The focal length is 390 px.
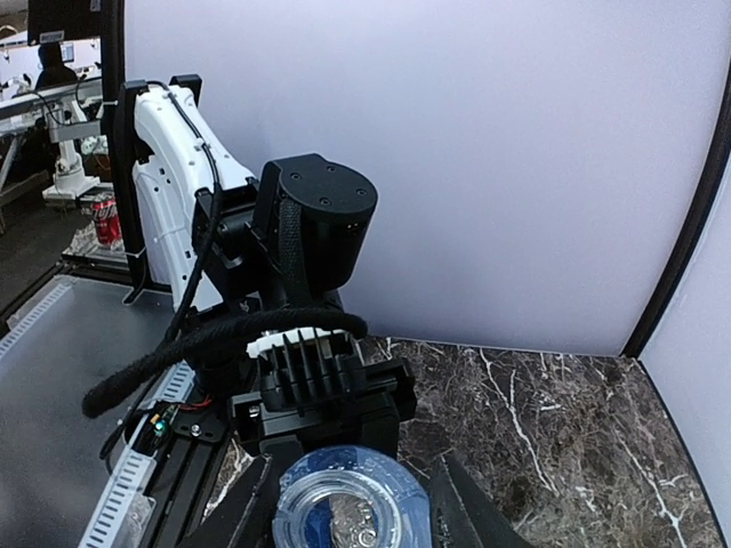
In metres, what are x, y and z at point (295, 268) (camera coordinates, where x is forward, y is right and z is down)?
(0.208, -0.032, -0.003)

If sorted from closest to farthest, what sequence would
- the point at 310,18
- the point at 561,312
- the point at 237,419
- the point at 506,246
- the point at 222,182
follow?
the point at 237,419 < the point at 222,182 < the point at 310,18 < the point at 506,246 < the point at 561,312

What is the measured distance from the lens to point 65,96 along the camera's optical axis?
0.578 m

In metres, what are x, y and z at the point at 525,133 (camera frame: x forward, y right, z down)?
(0.506, 0.248, -0.206)

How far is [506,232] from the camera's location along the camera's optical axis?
0.588m

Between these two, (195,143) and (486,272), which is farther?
(486,272)

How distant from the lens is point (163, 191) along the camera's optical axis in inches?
15.73

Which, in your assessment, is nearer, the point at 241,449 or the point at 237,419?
the point at 237,419

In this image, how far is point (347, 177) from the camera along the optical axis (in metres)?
0.223

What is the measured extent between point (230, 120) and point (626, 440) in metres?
0.780

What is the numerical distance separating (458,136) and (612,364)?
51.0 cm

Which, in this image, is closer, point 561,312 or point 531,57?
point 531,57

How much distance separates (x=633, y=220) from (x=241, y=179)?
0.623m

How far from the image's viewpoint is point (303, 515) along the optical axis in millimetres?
96

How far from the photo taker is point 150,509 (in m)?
0.345

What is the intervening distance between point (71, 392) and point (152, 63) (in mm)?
515

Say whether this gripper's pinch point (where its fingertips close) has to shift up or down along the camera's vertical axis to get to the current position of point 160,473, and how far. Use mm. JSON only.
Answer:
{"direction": "down", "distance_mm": 187}

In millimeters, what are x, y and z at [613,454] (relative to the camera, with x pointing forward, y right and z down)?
(450, 383, 266)

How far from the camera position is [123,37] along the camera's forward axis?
46.4 centimetres

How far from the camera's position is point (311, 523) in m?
0.096

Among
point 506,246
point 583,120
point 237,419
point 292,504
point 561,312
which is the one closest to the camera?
point 292,504

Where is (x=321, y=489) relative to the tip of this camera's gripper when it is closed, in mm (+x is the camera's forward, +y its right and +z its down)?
(5, -10, 8)

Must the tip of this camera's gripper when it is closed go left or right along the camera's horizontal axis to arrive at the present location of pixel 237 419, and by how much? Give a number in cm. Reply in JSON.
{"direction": "left", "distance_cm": 6.2}

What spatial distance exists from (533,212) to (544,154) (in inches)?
3.74

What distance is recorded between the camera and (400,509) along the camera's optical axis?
0.092m

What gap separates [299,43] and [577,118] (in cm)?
41.3

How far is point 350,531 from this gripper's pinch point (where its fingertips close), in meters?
0.021
